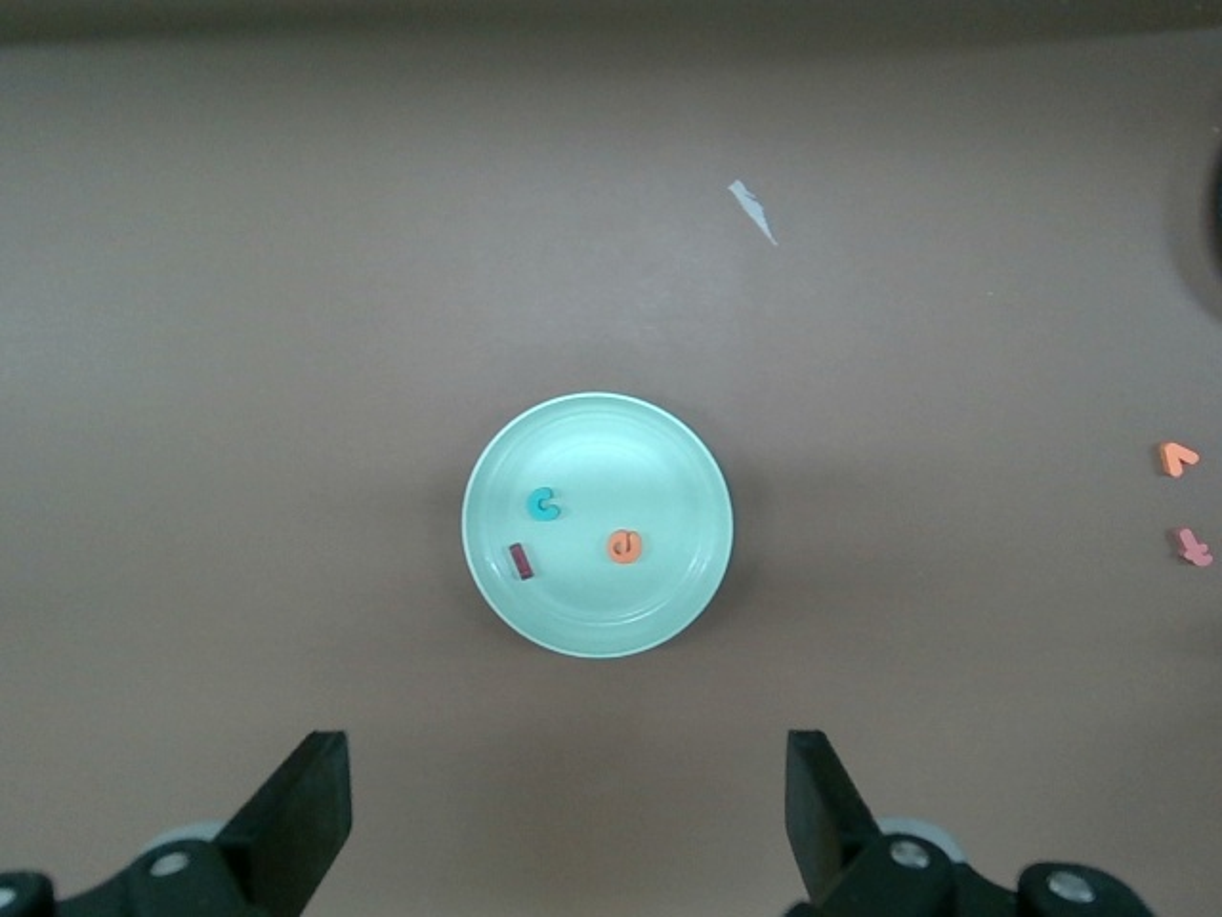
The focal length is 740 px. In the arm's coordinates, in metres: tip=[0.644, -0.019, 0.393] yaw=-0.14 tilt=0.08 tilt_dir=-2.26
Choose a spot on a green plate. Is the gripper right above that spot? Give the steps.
Green plate: at (621, 467)
Where the gripper would land: (627, 465)
Error right in the picture: about -0.004 m
Error up in the picture: about -0.002 m
Picture right, in the arm's axes = (cos(yaw), sin(yaw)) = (cos(-0.14), sin(-0.14)) = (0.990, -0.140)
Picture up, in the arm's axes = (-sin(yaw), cos(yaw)) = (0.140, 0.990)
Move = error right * picture right + error up * picture up = -0.004 * (0.990, -0.140) + (-0.002) * (0.140, 0.990) = (-0.004, -0.001) m
Goal = tip + move = (0.644, -0.019) + (-0.004, -0.001) = (0.640, -0.020) m
Length of the move = sqrt((-0.004)^2 + (-0.001)^2) = 0.004 m
Lined up (within 0.02 m)? 0.004 < 0.02, so yes
